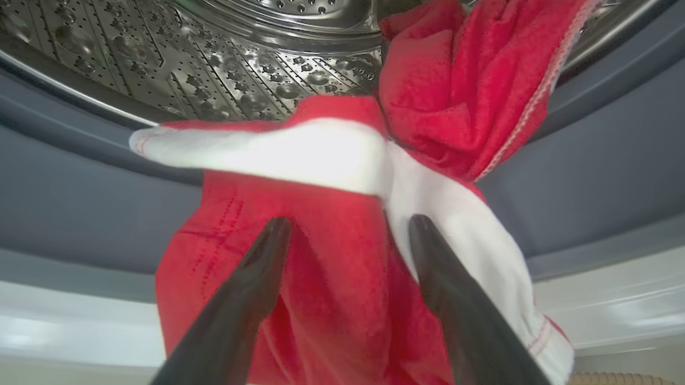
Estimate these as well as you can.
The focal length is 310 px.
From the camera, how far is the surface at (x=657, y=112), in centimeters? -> 10.4 centimeters
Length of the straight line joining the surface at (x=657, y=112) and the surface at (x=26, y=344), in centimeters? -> 31.9 centimeters
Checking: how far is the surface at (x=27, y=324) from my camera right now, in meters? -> 0.162 meters
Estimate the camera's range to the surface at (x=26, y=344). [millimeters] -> 163 millimeters
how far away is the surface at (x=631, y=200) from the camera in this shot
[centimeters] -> 10.6 centimeters
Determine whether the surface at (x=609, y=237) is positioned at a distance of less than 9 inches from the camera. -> yep
